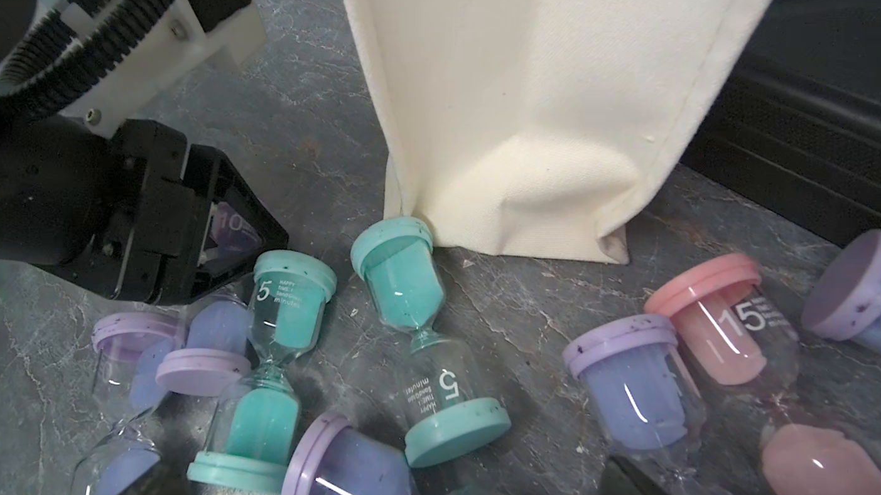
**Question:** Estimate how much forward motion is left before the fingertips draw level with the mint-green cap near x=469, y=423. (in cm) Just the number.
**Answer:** 5.1

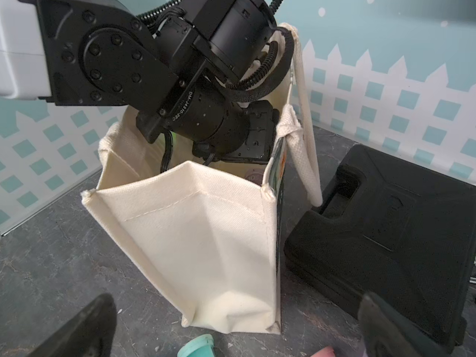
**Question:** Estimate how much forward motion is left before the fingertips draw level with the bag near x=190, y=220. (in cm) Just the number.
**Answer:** 8.7

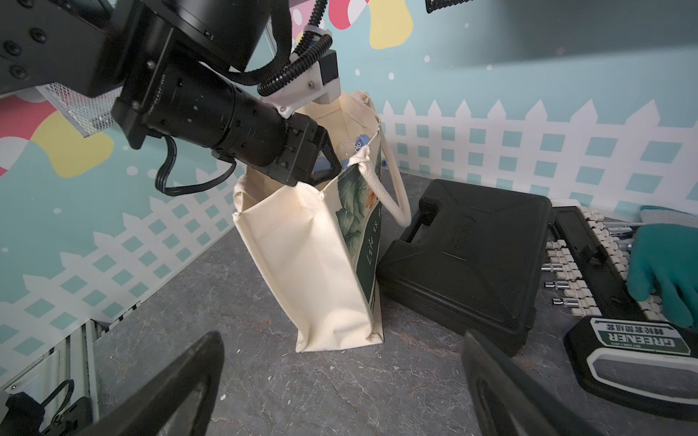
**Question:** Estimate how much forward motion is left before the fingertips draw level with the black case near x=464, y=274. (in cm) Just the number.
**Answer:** 19.1

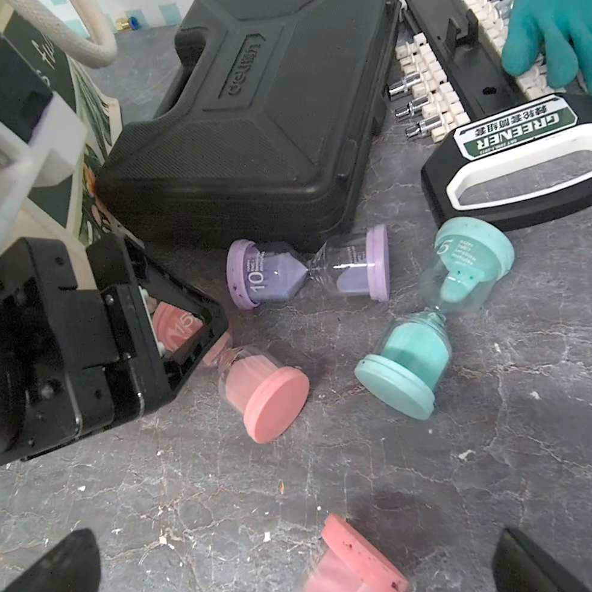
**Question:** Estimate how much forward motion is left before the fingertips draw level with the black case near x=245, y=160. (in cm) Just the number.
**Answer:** 21.8

